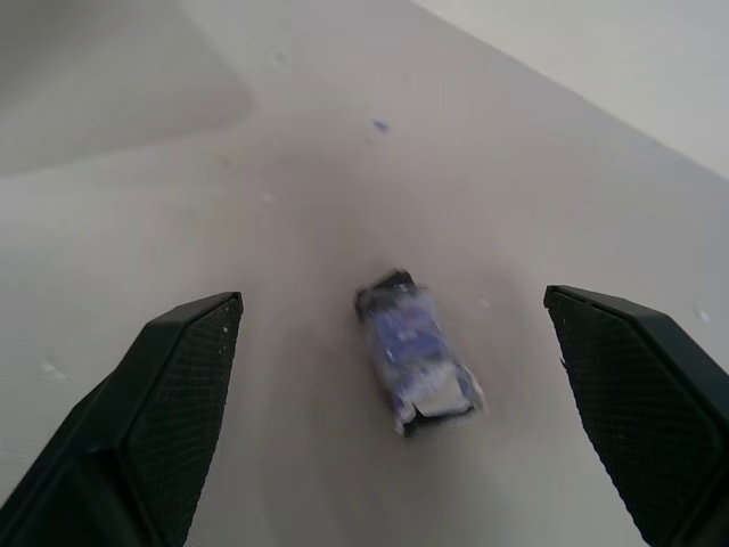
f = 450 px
> Which is the more distant of pixel column 189, row 447 and pixel column 444, row 392? Answer in a sentence.
Of pixel column 189, row 447 and pixel column 444, row 392, the more remote from the camera is pixel column 444, row 392.
> What's the spatial distance between pixel column 643, row 482 and pixel column 379, row 433? Answer in a sentence.
The 3D distance between pixel column 643, row 482 and pixel column 379, row 433 comes to 5.4 centimetres.
> is pixel column 660, row 480 more distant from the lens than pixel column 363, row 298
Reply YES or NO.
NO
> If I'm looking through this camera, how far away is pixel column 643, row 482? Answer in a sentence.
The distance from the camera to pixel column 643, row 482 is 6.9 centimetres.
